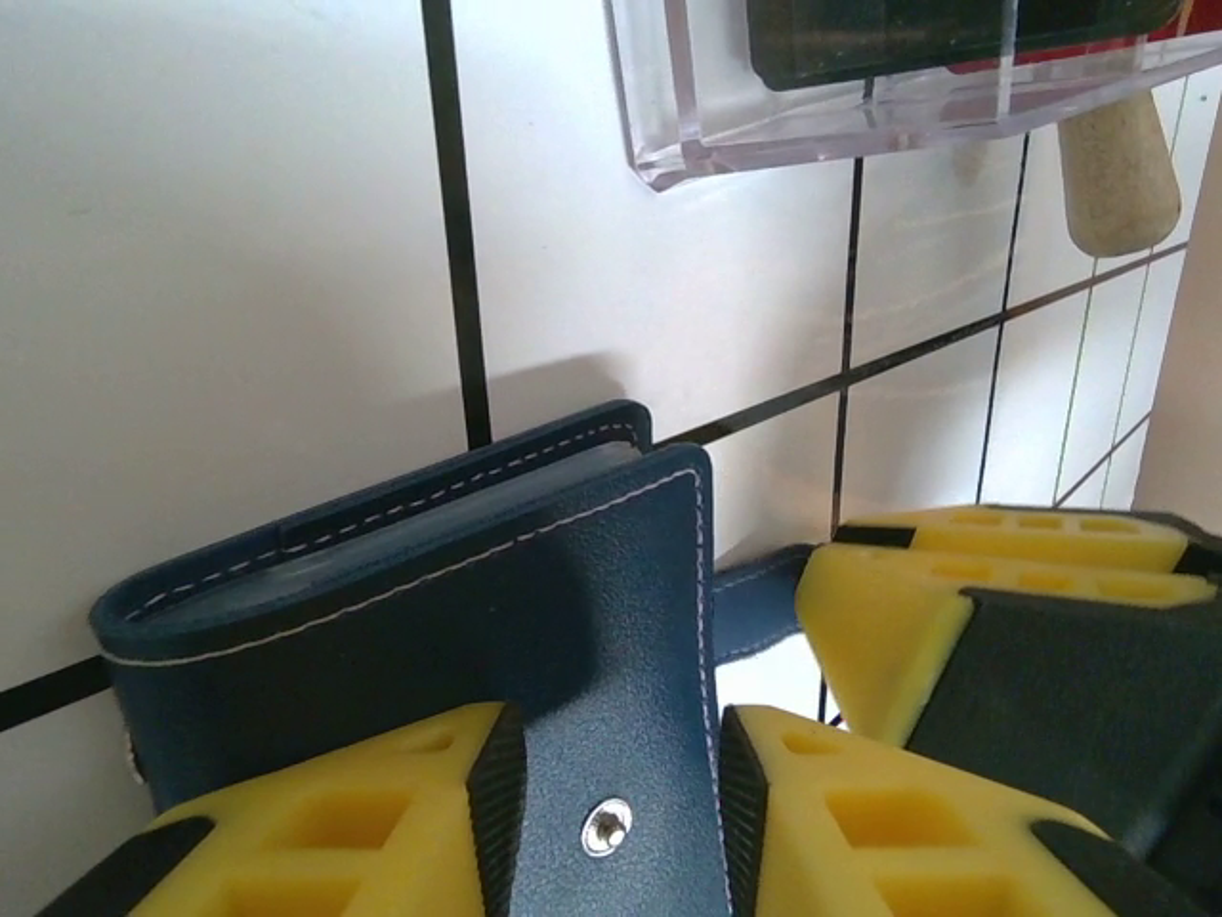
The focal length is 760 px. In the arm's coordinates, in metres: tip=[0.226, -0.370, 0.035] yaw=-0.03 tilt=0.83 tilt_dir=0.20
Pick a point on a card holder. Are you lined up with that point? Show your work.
Card holder: at (382, 631)
Going straight down, the gripper lands at: (576, 712)
Offset right in the picture ≈ -0.024 m
Offset up in the picture ≈ 0.020 m
Picture right, in the arm's axes = (cos(yaw), sin(yaw)) = (cos(-0.03), sin(-0.03)) = (1.000, -0.030)
Picture up, in the arm's axes = (-sin(yaw), cos(yaw)) = (0.030, 1.000)
Move = offset right × picture right + offset up × picture up = -0.024 × (1.000, -0.030) + 0.020 × (0.030, 1.000) = (-0.023, 0.021) m
Target = tip + move = (0.226, -0.370) + (-0.023, 0.021) = (0.203, -0.349) m
Distance to move = √((-0.023)² + 0.021²) = 0.031 m
Lined up (within 0.02 m)? 0.031 ≥ 0.02, so no
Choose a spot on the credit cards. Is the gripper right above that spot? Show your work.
Credit cards: at (879, 35)
Going straight down, the gripper lands at: (576, 712)
Offset right in the picture ≈ 0.052 m
Offset up in the picture ≈ 0.087 m
Picture right, in the arm's axes = (cos(yaw), sin(yaw)) = (cos(-0.03), sin(-0.03)) = (1.000, -0.030)
Picture up, in the arm's axes = (-sin(yaw), cos(yaw)) = (0.030, 1.000)
Move = offset right × picture right + offset up × picture up = 0.052 × (1.000, -0.030) + 0.087 × (0.030, 1.000) = (0.055, 0.085) m
Target = tip + move = (0.226, -0.370) + (0.055, 0.085) = (0.281, -0.285) m
Distance to move = √(0.055² + 0.085²) = 0.101 m
Lined up (within 0.02 m)? 0.101 ≥ 0.02, so no
